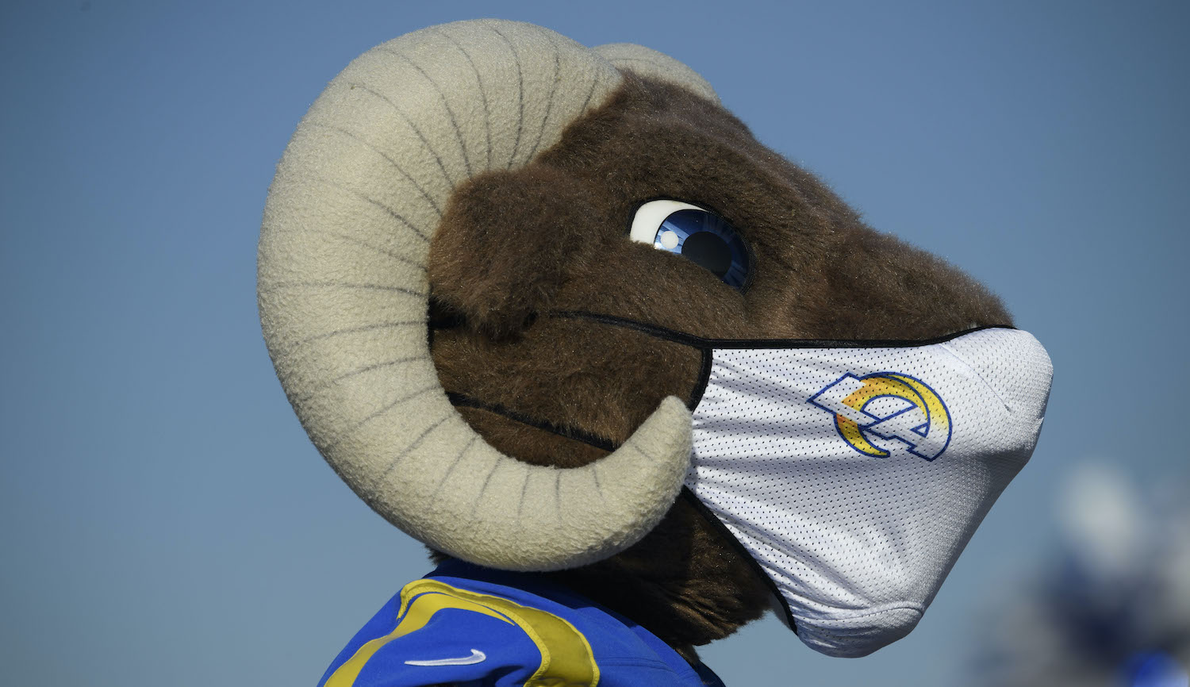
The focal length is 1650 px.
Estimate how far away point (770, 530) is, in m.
1.46
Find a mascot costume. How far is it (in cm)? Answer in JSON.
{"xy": [621, 366], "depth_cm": 142.1}
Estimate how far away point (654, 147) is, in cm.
149.8
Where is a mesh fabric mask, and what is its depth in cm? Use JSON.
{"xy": [861, 463], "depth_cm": 144.1}
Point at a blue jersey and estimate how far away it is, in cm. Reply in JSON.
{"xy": [504, 639], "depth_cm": 137.2}
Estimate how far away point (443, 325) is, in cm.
147.1
